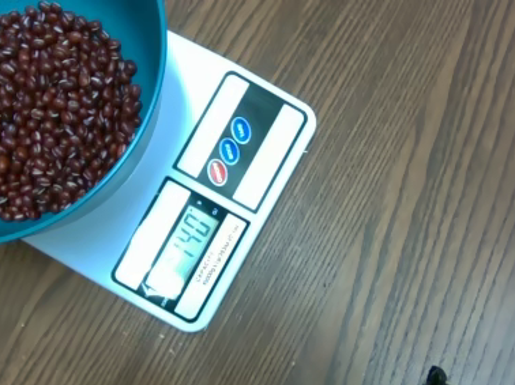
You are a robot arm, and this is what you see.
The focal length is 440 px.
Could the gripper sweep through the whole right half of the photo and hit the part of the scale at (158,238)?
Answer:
No
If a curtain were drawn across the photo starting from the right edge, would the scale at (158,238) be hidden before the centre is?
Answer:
No
